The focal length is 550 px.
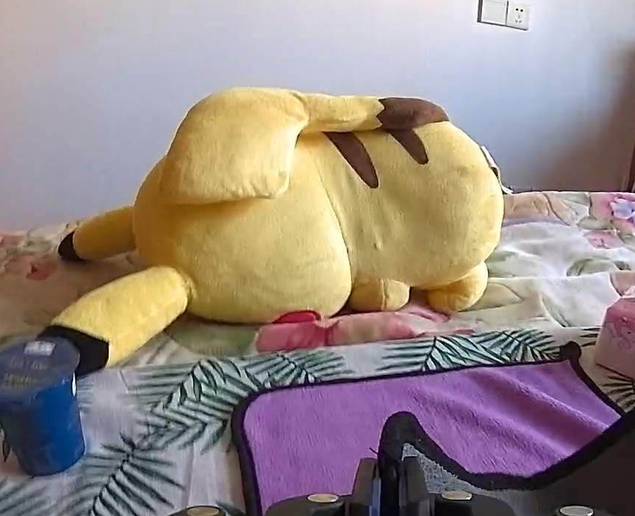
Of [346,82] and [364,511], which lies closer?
[364,511]

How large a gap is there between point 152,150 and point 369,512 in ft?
5.00

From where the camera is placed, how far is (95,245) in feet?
2.05

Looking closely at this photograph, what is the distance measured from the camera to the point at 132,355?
1.503 feet

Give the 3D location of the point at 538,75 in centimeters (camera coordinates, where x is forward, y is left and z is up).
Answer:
(158.4, -67.3, 60.2)

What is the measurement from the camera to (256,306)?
0.50 meters

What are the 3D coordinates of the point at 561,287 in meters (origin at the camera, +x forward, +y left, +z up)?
(0.630, -0.298, -0.031)

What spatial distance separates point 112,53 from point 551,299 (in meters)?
1.30

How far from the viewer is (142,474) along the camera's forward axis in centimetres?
30.6

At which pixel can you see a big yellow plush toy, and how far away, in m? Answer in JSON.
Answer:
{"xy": [316, 224], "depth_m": 0.518}

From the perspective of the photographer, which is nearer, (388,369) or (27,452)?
(27,452)

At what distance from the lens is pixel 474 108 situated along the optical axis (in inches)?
63.08

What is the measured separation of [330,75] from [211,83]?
33.3cm

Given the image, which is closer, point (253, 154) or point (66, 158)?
point (253, 154)

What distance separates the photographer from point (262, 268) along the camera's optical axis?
1.632 ft

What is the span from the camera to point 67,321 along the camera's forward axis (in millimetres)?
410

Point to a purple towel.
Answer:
[434, 416]

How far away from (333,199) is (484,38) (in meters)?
1.25

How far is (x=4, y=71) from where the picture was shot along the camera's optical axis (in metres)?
1.32

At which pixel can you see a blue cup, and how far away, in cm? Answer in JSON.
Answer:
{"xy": [35, 409], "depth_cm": 28.0}
